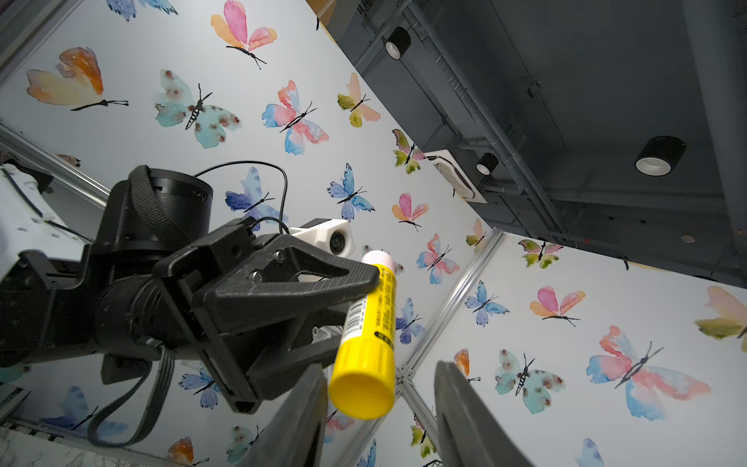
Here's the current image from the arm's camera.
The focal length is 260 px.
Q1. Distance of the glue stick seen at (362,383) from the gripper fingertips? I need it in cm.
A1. ~1.1 centimeters.

